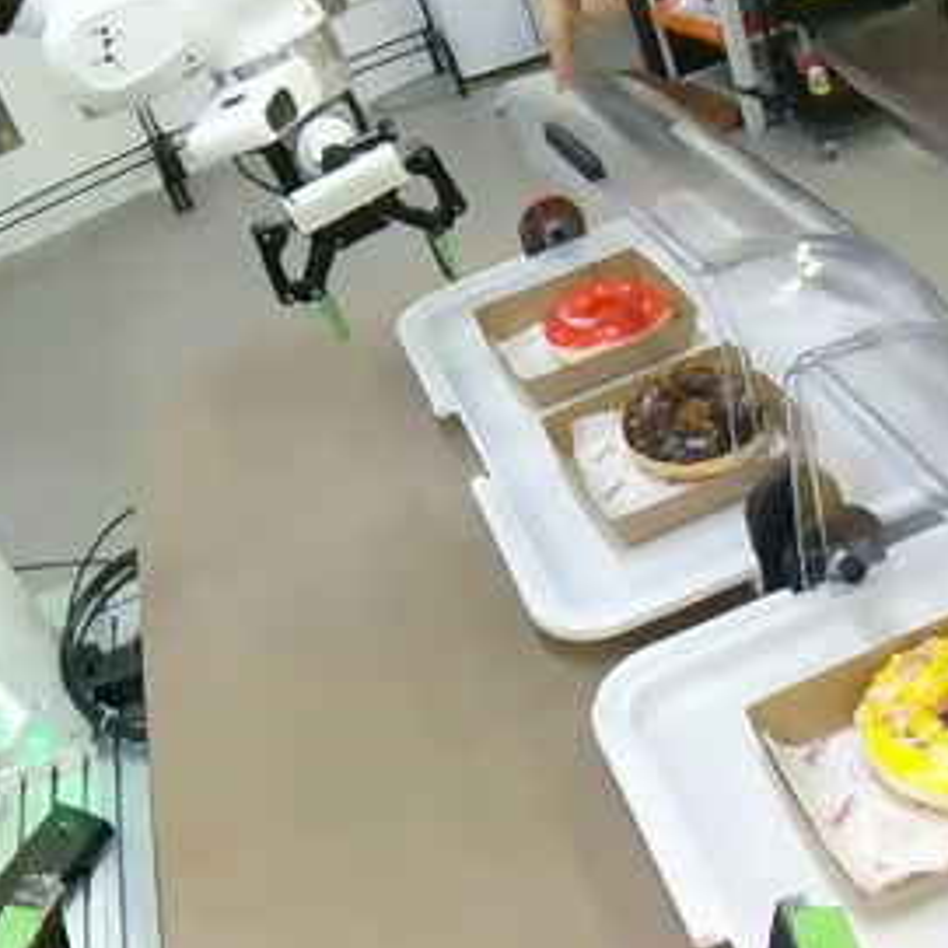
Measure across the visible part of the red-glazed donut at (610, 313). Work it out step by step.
Physical span ≈ 9.0 cm
Edge pixels: (550, 314), (669, 314)
Apparent span = 669 - 550 = 119 px
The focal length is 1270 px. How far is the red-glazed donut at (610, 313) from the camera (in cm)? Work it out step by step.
Depth = focal length · physical span / apparent span = 1270 · 9.0 / 119 = 96.1 cm
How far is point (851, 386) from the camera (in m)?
0.506
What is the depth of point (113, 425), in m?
3.026
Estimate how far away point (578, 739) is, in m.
0.662
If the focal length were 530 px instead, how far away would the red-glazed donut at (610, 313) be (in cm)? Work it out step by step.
Depth = focal length · physical span / apparent span = 530 · 9.0 / 119 = 40.1 cm
